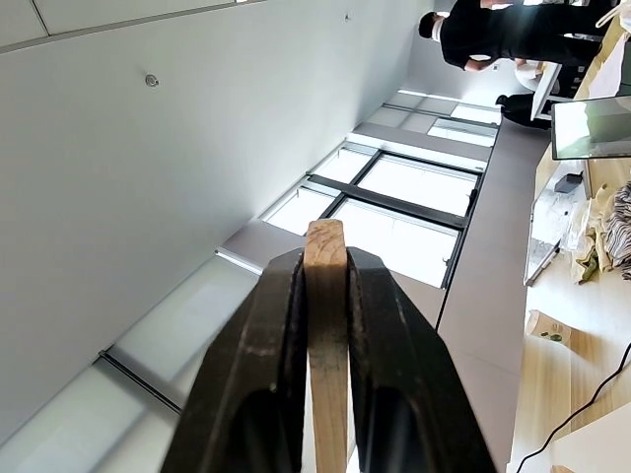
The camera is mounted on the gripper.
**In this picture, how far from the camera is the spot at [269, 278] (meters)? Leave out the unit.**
0.080

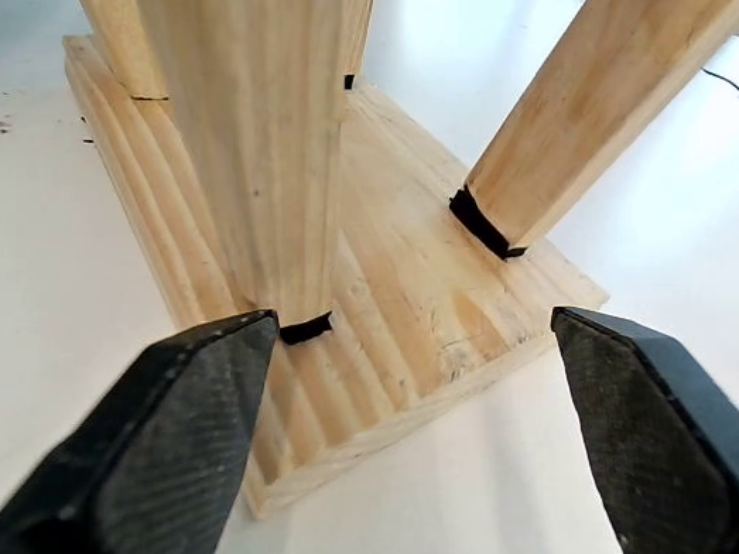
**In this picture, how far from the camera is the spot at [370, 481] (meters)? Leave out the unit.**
0.125

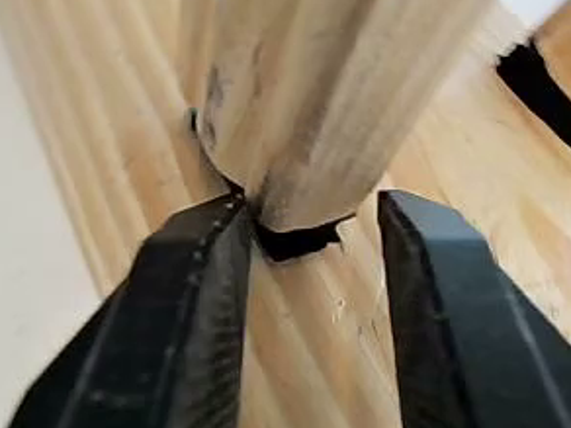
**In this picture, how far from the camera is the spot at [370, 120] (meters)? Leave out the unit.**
0.082

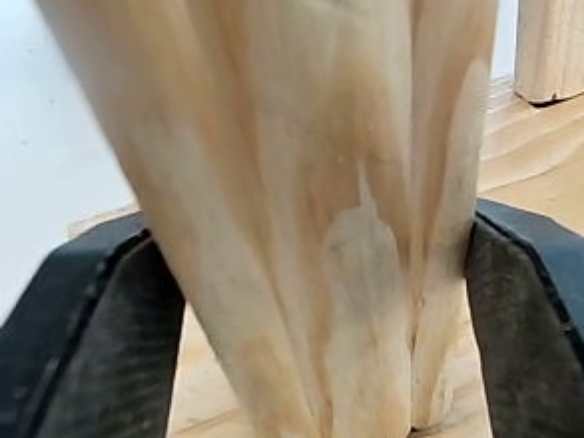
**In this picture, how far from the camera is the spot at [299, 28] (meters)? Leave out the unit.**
0.060

